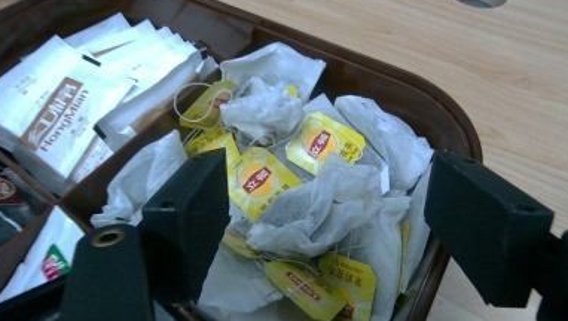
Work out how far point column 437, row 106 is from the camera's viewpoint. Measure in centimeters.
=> I'd say 13.3 cm.
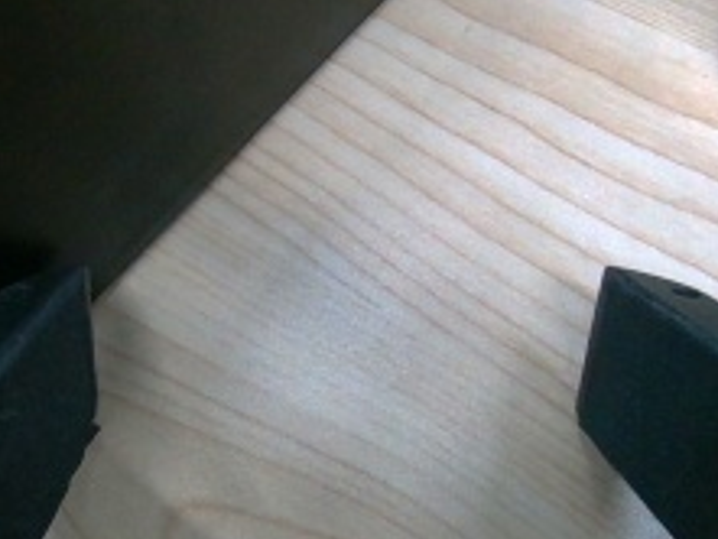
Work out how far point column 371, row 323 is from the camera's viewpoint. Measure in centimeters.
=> I'd say 11.2 cm.
